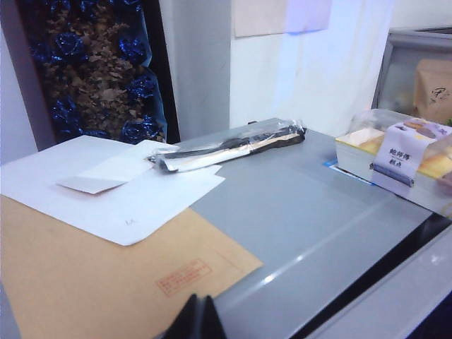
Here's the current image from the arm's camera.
Between the wrapped dark utensil and the tan envelope, the closer to the fingers is the tan envelope.
